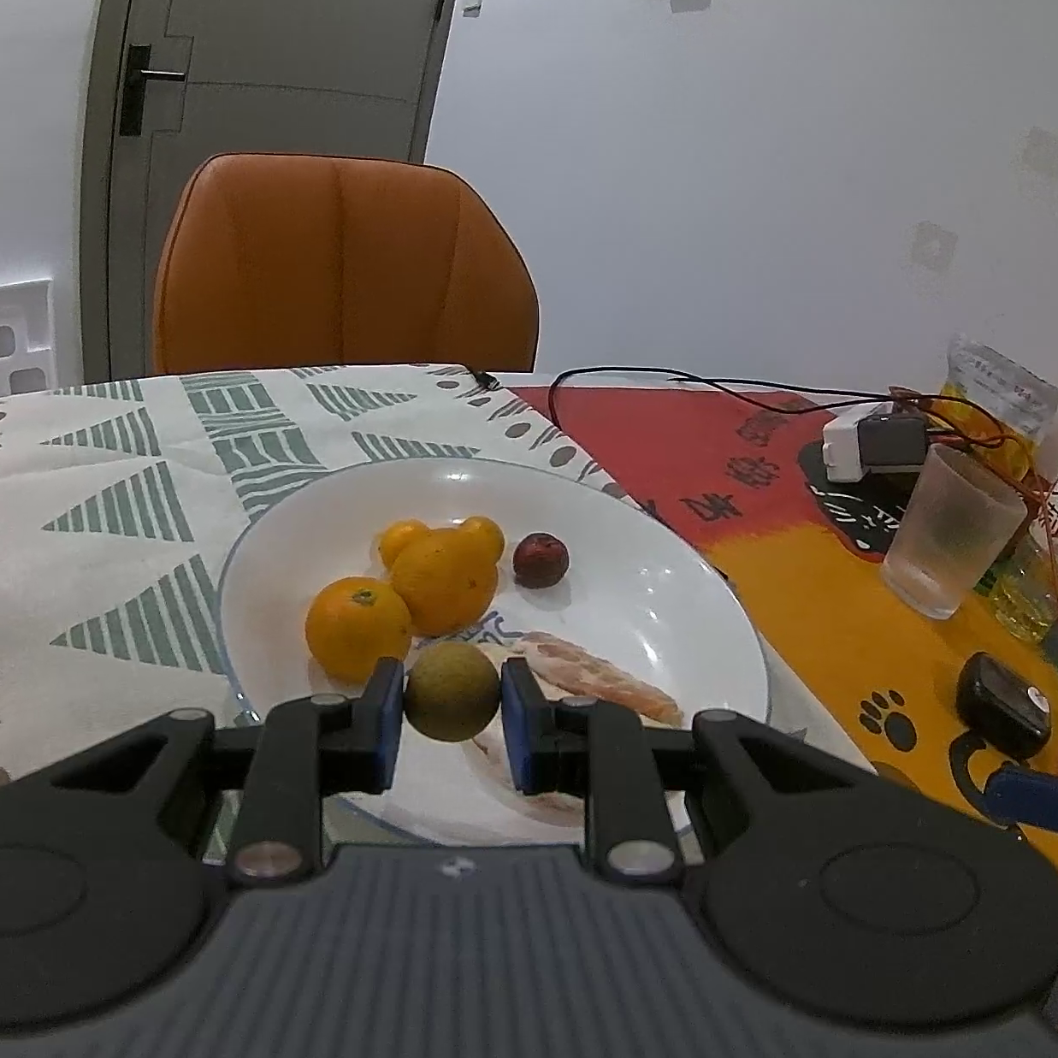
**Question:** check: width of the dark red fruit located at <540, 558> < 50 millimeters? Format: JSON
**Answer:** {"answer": true}

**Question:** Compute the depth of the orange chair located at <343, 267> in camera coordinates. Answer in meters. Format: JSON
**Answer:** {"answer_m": 0.711}

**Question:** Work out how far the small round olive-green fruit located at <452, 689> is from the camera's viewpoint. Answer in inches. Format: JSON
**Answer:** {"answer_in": 5.2}

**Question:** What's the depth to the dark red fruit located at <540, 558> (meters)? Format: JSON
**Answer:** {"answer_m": 0.284}

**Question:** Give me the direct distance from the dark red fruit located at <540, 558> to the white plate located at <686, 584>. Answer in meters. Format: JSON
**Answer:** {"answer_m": 0.067}

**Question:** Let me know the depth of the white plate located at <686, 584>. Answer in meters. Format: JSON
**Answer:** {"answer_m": 0.270}

